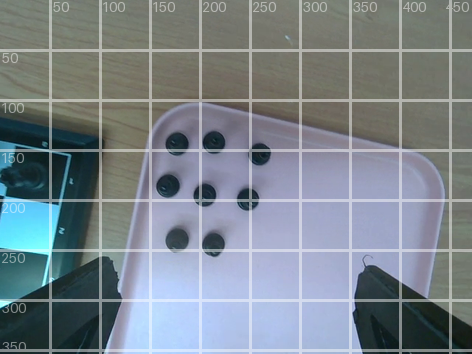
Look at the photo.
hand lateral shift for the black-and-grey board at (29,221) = Left by 12.9cm.
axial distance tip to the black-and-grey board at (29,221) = 7.3cm.
